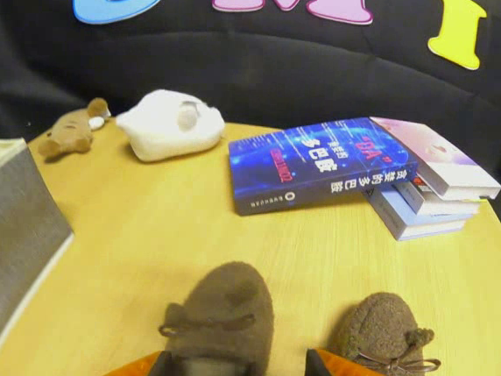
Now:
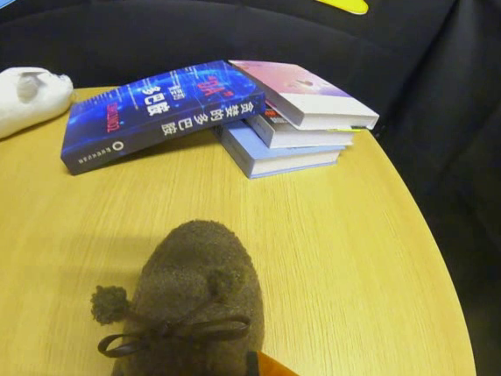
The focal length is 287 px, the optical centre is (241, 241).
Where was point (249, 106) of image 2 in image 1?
[403, 173]
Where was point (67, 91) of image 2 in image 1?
[220, 125]
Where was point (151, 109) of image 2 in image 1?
[319, 165]
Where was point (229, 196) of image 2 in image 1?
[383, 256]
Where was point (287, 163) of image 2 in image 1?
[428, 228]
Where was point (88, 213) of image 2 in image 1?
[262, 256]
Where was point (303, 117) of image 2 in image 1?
[447, 188]
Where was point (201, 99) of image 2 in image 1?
[365, 162]
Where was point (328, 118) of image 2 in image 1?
[465, 190]
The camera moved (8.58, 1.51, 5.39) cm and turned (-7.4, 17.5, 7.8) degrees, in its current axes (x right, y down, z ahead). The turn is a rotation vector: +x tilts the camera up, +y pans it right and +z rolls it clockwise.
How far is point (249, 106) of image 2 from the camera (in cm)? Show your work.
Match in image 1: (403, 173)
Lens distortion: too large to triangulate
Estimated depth ≈ 32.0 cm
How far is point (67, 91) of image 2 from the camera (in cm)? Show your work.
Match in image 1: (220, 125)
Lens distortion: too large to triangulate
Estimated depth ≈ 35.9 cm
